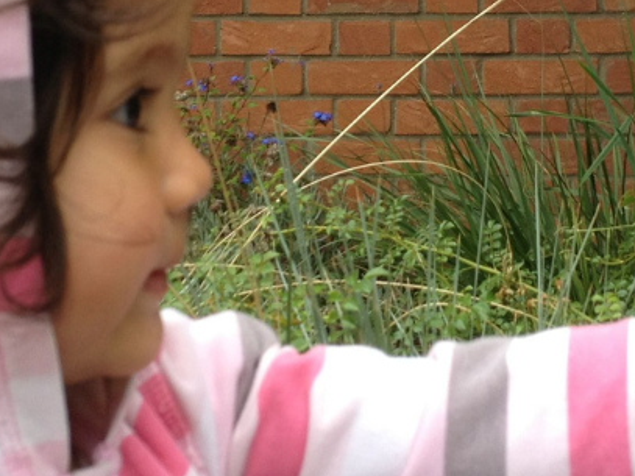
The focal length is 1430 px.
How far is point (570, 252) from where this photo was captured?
251 centimetres

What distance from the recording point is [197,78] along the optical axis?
4.08 m

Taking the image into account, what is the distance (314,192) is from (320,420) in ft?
7.04

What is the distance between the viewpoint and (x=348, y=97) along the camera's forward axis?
4.08m

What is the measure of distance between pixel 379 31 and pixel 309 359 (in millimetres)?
2964

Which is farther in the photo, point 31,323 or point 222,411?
point 222,411

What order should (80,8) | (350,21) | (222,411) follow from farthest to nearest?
(350,21), (222,411), (80,8)

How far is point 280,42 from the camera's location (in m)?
4.10

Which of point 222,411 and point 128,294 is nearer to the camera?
point 128,294

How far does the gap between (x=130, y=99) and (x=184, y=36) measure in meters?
0.05

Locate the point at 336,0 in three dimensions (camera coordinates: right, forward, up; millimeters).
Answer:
(53, 4042, 677)

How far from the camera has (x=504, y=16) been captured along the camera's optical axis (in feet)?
12.9

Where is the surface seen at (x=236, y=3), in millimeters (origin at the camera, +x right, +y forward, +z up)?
(-235, 4111, 679)

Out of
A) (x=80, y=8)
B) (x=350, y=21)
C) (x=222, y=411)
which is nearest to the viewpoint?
(x=80, y=8)

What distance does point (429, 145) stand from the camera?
3934 millimetres

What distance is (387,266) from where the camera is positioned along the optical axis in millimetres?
2677

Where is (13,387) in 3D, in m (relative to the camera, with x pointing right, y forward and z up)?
(-0.19, 0.89, -0.09)

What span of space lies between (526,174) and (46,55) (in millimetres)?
2423

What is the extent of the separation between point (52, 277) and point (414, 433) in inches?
14.7

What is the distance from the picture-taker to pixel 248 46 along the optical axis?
4.12 meters

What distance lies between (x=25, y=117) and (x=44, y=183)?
4 cm

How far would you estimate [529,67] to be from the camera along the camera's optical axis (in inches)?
153
